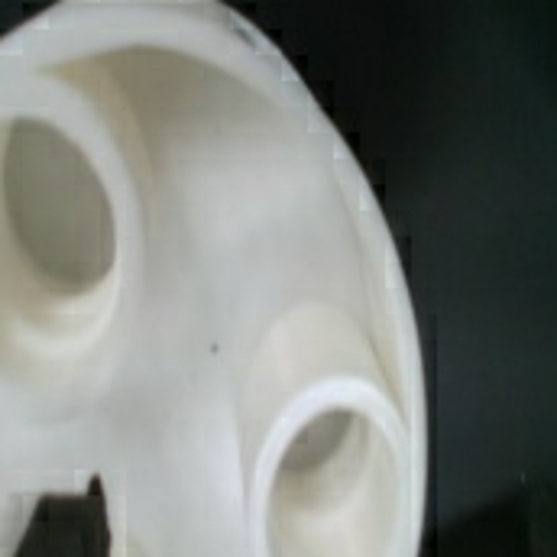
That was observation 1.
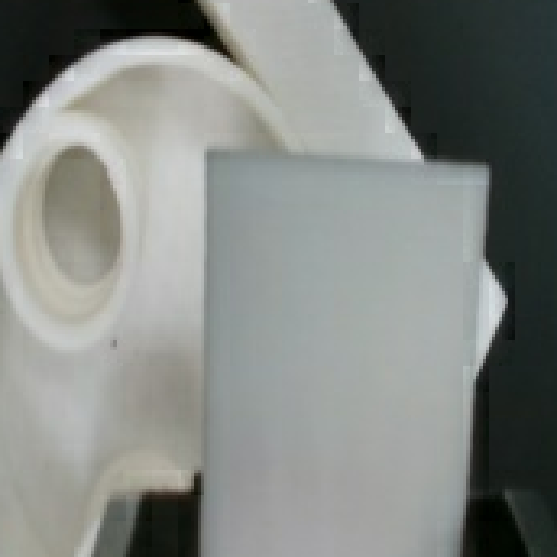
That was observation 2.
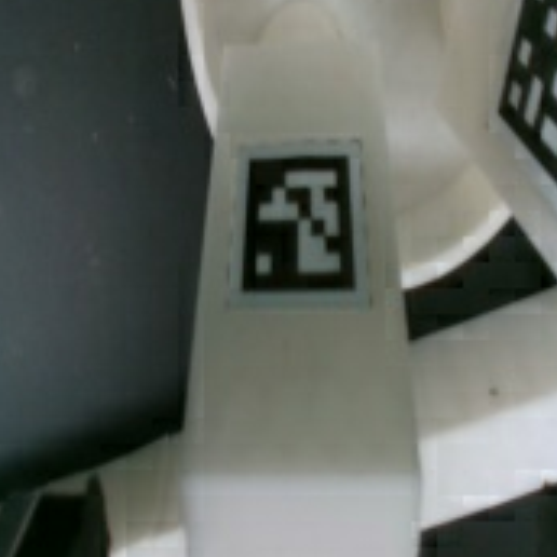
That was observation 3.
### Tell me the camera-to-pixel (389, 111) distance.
That's 15.5cm.

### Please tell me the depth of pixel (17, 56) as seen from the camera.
Roughly 15.9cm from the viewpoint.

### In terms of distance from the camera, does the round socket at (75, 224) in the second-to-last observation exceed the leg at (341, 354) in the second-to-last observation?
Yes.

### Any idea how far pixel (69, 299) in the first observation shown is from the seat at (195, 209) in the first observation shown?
About 2.7cm.

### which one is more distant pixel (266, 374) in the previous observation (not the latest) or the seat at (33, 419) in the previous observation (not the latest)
That would be the seat at (33, 419) in the previous observation (not the latest).

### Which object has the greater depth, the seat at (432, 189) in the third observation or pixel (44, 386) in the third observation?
Pixel (44, 386) in the third observation.

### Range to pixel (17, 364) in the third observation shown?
That's 19.0cm.

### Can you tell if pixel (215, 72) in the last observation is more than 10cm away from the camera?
Yes.

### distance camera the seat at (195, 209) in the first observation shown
The depth is 10.7cm.

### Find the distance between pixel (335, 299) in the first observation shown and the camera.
Around 11.3cm.

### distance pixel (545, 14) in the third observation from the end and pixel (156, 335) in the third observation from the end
9.5cm

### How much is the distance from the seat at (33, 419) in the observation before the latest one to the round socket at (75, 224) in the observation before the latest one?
Approximately 3.4cm.

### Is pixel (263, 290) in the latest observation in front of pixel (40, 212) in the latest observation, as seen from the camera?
Yes.

